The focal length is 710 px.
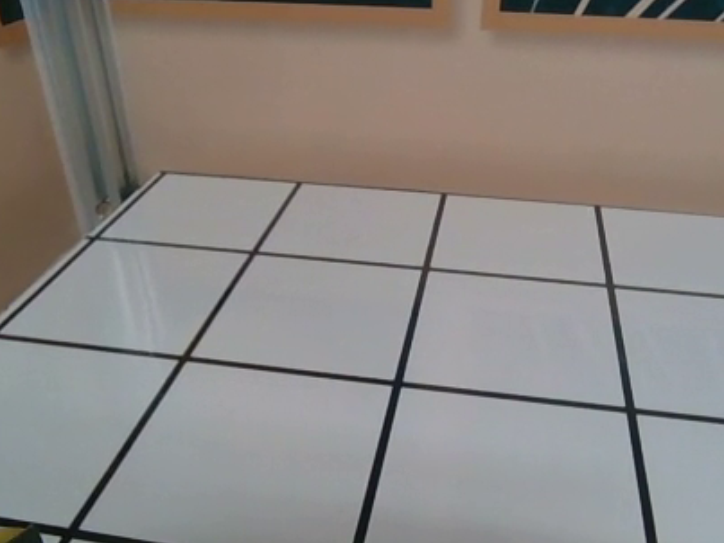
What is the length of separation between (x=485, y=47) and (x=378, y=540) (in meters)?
0.323

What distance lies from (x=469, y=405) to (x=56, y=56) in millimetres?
358

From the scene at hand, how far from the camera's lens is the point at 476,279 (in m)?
0.386

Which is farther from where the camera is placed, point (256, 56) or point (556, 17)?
point (256, 56)

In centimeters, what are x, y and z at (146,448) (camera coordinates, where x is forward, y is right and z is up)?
(28.0, -8.5, -7.0)

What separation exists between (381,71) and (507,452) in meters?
0.285

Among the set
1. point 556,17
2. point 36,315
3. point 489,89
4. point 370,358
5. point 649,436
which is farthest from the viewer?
point 489,89

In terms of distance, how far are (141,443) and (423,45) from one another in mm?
303

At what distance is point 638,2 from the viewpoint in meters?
0.421

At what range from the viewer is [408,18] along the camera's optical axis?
17.84 inches

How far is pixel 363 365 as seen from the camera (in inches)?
12.73

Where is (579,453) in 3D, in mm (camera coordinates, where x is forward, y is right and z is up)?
(273, 85, -72)

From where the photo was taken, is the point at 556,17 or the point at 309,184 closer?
the point at 556,17

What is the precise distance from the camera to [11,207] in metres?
0.448

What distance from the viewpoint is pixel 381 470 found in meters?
0.268

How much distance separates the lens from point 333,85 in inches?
18.99

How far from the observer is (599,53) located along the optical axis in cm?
43.9

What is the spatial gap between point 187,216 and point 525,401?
0.254 meters

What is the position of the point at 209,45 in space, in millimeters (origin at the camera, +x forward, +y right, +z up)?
(487, -102, 151)

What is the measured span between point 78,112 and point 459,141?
26.0cm

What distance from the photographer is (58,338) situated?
34.4 centimetres

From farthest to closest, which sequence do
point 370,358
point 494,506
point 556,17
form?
point 556,17 > point 370,358 > point 494,506
